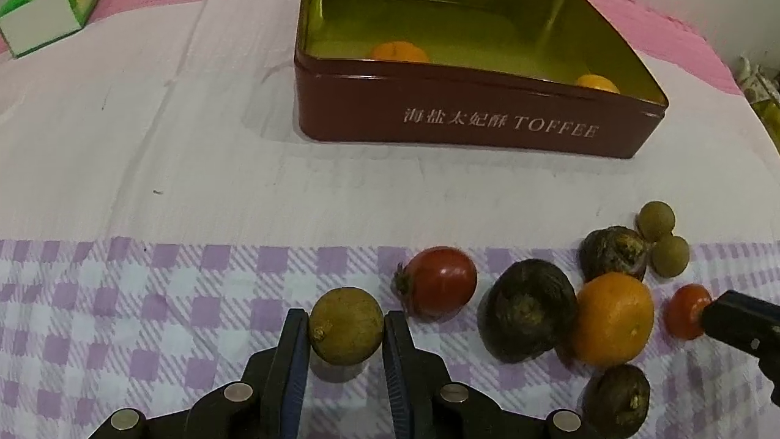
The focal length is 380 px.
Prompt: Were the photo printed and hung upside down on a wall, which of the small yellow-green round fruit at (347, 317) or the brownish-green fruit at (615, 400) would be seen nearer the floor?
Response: the small yellow-green round fruit

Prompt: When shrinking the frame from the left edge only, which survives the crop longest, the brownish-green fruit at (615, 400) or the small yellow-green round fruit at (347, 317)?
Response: the brownish-green fruit

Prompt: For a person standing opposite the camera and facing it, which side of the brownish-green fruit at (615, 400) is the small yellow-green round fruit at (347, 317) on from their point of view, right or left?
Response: right

